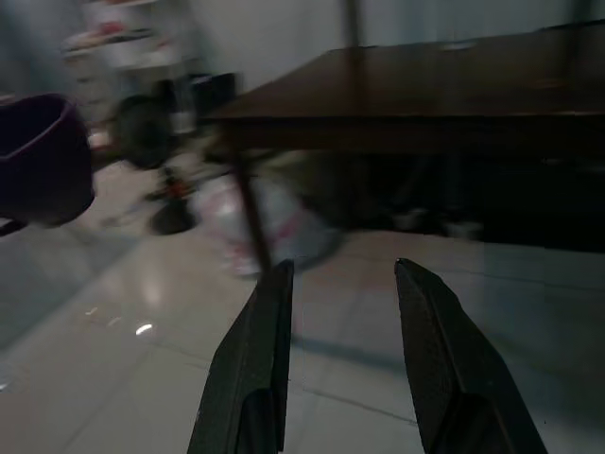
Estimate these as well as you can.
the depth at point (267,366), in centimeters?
7.1 centimeters or so.
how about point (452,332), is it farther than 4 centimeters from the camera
Yes
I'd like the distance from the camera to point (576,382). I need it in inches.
Looks like 33.7 inches.
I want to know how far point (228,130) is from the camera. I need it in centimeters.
Looks like 81.2 centimeters.
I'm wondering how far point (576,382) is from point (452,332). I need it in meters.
~1.019 meters
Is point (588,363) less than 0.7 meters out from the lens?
No
